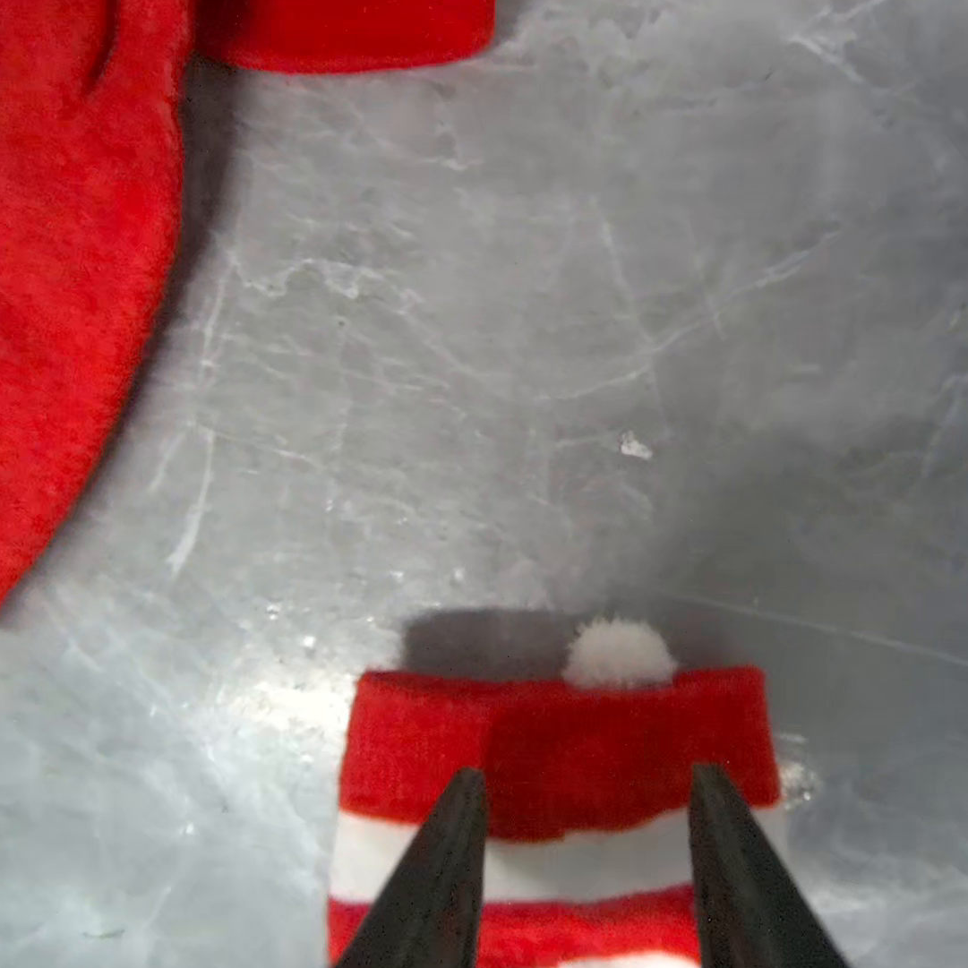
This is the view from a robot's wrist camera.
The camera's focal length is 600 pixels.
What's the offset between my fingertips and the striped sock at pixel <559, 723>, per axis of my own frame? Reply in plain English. The TCP reaches the striped sock at pixel <559, 723> after a tool-frame translation of 0.3 cm to the left, 0.5 cm up and 1.0 cm forward.
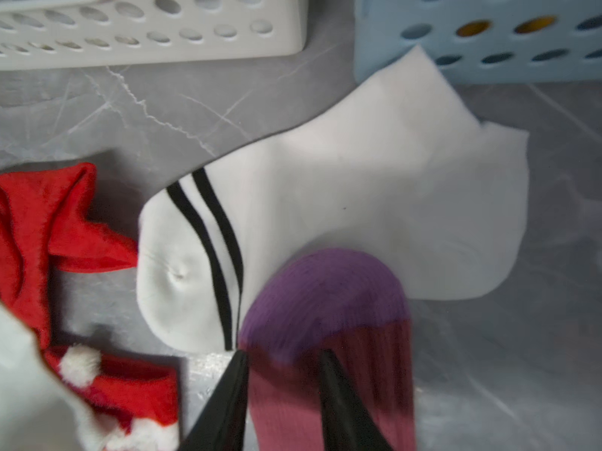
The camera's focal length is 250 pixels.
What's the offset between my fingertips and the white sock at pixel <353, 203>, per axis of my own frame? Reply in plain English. The TCP reaches the white sock at pixel <353, 203> after a tool-frame translation of 3.3 cm to the right, 4.4 cm up and 4.1 cm forward.
